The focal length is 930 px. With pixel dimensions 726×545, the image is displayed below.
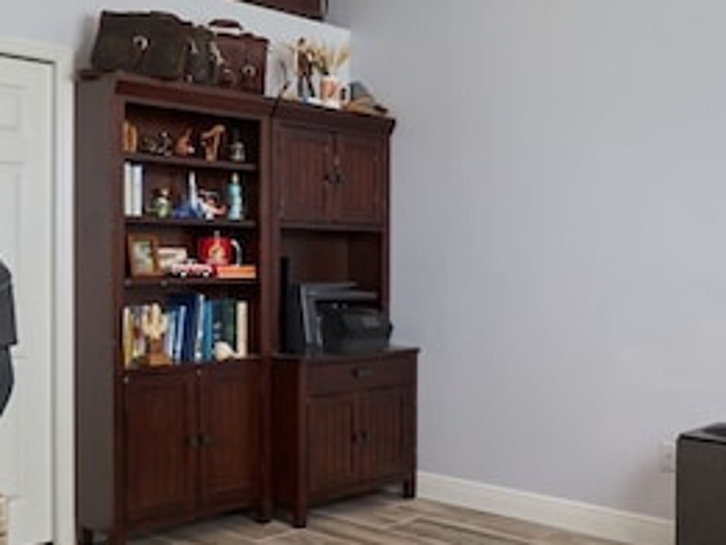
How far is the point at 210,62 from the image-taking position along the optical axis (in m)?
4.26

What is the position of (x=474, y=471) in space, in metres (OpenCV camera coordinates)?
(0.56, 0.98, 4.54)

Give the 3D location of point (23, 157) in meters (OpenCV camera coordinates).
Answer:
(-1.37, -0.48, 4.12)

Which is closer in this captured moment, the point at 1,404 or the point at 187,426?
the point at 1,404

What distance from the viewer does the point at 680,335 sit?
146 inches

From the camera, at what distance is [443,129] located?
185 inches

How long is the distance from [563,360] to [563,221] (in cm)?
63

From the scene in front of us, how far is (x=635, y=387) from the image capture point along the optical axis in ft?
12.7

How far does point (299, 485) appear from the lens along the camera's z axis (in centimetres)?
427

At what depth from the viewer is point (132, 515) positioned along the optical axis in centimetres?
398

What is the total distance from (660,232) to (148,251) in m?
2.22

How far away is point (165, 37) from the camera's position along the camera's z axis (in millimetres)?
4079

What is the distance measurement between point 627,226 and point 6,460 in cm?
274

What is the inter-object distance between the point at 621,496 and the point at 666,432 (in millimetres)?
365

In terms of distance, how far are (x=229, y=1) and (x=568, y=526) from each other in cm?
299

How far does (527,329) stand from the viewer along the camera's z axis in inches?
169

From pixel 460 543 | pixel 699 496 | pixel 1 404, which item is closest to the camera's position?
pixel 1 404

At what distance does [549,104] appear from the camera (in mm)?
4206

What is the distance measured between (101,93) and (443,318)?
1876mm

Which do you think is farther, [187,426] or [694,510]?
[187,426]

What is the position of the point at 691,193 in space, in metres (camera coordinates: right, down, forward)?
(1.36, -0.33, 3.68)

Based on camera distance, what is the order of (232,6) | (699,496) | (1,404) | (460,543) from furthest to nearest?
(232,6) > (460,543) > (699,496) > (1,404)

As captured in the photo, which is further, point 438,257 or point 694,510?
point 438,257
